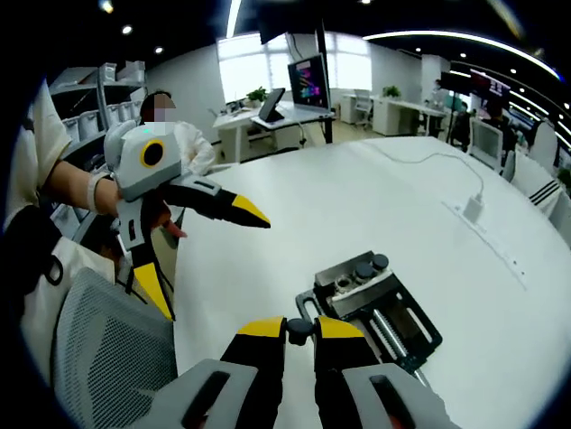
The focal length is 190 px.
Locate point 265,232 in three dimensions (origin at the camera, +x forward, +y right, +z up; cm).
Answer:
(33.9, -3.5, -3.2)

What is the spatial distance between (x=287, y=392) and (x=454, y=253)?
330 mm

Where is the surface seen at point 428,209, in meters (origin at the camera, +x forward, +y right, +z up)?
(0.328, 0.307, 0.017)

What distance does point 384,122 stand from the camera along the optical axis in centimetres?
309.5

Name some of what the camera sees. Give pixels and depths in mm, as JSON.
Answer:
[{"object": "small dark rubber stopper", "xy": [299, 327], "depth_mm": 103}, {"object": "vise", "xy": [392, 318], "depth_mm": 159}]

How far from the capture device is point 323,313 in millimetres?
200

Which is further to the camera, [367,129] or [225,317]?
[367,129]

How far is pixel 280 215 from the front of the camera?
37.2cm

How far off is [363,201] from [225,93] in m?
4.34

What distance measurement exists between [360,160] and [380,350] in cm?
52.3

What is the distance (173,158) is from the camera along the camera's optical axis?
0.568ft

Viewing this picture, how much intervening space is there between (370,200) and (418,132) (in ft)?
14.16

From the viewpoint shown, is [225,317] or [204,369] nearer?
[204,369]

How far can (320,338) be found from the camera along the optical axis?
0.08 metres

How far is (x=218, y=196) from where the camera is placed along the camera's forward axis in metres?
0.21

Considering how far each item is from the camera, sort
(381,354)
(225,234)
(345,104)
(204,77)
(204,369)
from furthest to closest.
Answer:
(345,104) → (204,77) → (225,234) → (381,354) → (204,369)

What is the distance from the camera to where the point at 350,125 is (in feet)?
13.17

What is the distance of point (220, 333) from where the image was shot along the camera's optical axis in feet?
0.65
